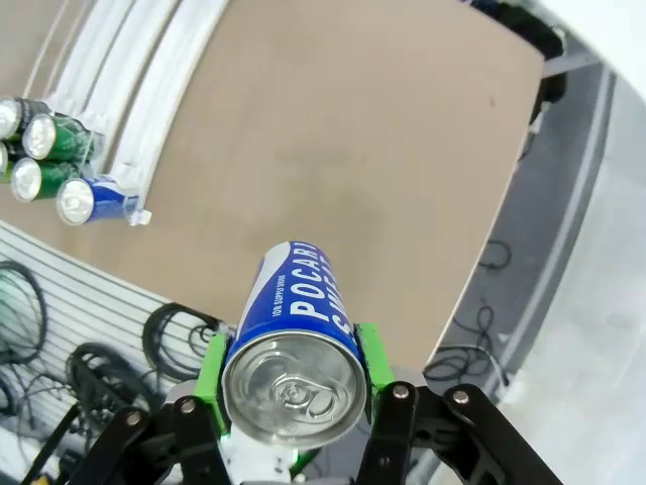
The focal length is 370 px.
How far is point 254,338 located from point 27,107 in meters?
0.450

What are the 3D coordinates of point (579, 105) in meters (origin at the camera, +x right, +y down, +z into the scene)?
(1.330, -0.751, 1.476)

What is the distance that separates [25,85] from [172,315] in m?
0.502

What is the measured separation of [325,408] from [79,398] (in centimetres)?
79.5

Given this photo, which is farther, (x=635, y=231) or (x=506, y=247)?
(x=506, y=247)

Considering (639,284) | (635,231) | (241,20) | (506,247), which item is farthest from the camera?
(506,247)

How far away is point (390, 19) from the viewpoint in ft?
1.499

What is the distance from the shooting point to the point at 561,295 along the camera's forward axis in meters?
1.498

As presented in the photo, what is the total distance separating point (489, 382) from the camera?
1.669 meters

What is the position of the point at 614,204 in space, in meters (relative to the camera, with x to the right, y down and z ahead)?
(1.339, -0.211, 1.311)

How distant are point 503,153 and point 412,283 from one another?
248mm

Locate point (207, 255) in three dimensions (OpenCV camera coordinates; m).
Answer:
(-0.163, 0.006, 0.501)

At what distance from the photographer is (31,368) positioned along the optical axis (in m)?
0.647

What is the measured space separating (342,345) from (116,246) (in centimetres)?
48.8

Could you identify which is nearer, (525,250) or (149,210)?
(149,210)

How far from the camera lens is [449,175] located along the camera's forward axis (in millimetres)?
509

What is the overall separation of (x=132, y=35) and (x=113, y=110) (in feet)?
0.381

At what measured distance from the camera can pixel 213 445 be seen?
0.271 feet

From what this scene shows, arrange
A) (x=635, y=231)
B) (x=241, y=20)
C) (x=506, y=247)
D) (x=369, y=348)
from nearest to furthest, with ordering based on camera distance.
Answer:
(x=369, y=348) < (x=241, y=20) < (x=635, y=231) < (x=506, y=247)

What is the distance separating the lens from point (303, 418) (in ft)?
0.379

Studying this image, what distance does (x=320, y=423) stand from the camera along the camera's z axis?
117mm

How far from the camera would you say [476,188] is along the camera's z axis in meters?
0.516

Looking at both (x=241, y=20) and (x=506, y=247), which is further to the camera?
(x=506, y=247)
